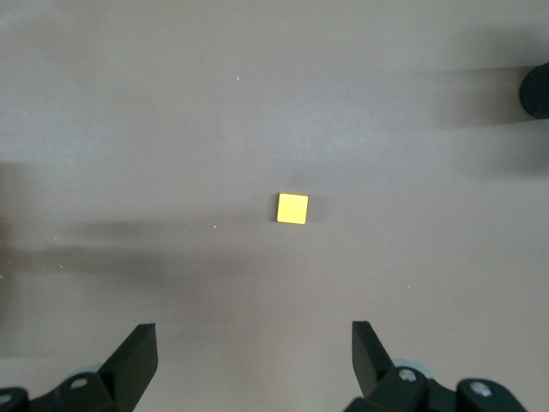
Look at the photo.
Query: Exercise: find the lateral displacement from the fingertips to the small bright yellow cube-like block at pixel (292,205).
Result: I'd say 4.3 cm to the right.
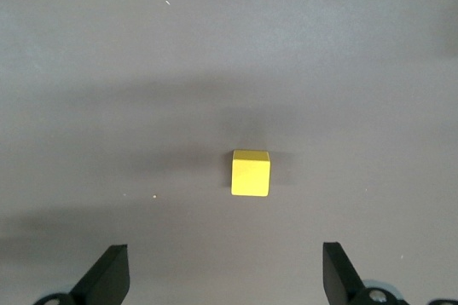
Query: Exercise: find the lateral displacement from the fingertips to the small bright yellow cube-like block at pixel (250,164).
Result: I'd say 1.7 cm to the right.
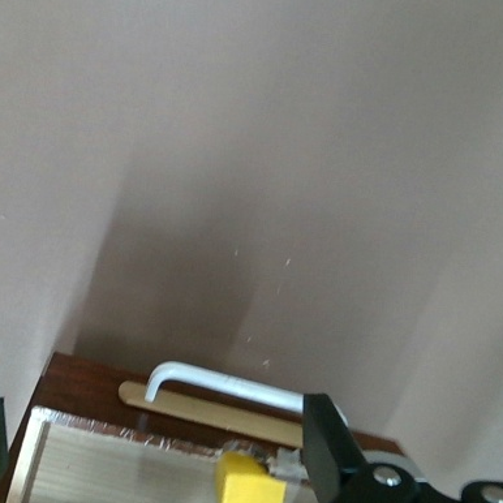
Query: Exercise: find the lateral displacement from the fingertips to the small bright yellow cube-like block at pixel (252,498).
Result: I'd say 6.2 cm to the right.
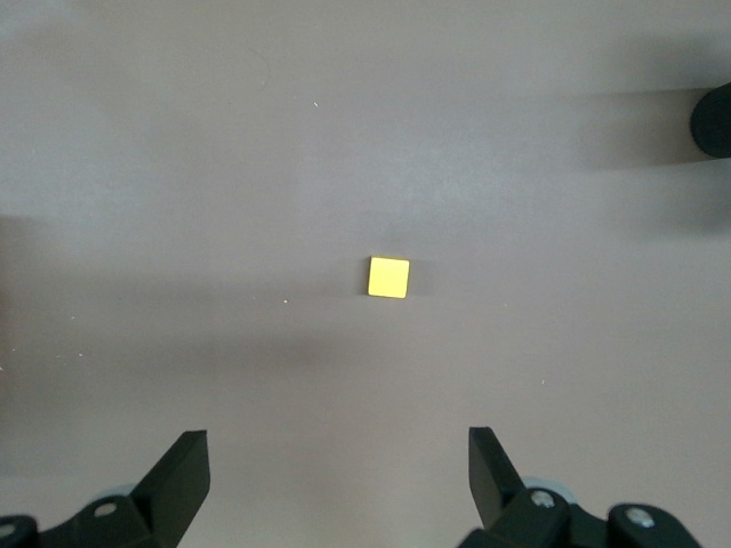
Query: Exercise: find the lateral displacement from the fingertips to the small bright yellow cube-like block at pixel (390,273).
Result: I'd say 4.3 cm to the right.
